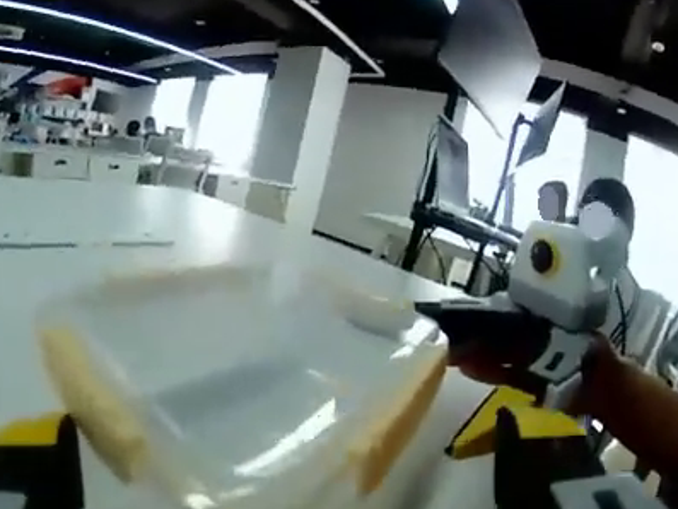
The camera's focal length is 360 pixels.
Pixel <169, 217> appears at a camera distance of 682 mm.
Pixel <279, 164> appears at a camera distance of 4427 mm.
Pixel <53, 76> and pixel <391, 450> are 7649 mm apart.
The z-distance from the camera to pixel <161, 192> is 992 mm.
